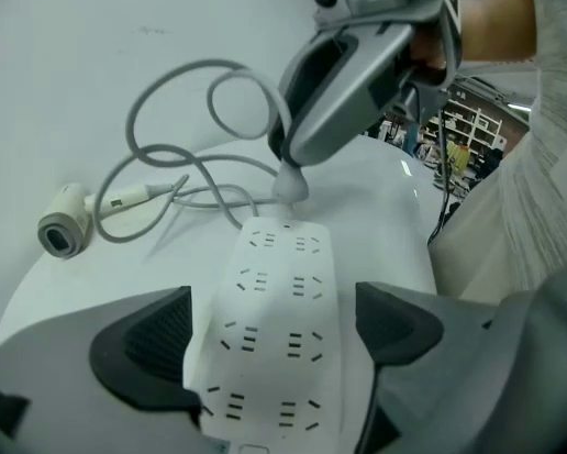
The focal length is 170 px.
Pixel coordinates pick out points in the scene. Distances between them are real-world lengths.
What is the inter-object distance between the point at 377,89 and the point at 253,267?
0.15 metres

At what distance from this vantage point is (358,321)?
0.07 metres

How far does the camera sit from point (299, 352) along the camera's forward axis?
8.9 centimetres

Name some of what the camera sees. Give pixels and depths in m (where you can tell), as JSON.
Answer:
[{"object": "small white hair dryer", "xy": [65, 230]}, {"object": "white plug", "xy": [292, 186], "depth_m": 0.116}, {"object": "white power strip", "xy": [277, 309], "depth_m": 0.108}, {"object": "grey cable", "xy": [175, 155]}]

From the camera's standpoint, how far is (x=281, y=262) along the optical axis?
135 mm

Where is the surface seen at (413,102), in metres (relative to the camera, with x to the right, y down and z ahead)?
(0.119, -0.108, 0.102)

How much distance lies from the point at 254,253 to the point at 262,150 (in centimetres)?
35.0

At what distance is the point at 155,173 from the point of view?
30.4 cm

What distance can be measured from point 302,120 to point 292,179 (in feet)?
0.13

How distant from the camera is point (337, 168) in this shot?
33.6 cm

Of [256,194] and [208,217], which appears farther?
[256,194]

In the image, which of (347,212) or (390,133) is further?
(390,133)

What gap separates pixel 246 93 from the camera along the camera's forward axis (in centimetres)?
47.9

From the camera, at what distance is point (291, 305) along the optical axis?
0.11 m

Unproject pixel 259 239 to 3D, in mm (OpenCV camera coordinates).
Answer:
(-22, 11, 151)

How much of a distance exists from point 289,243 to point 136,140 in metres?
0.38

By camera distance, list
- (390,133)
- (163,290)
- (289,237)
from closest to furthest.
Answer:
(163,290) → (289,237) → (390,133)

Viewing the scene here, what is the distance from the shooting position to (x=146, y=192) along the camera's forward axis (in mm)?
223
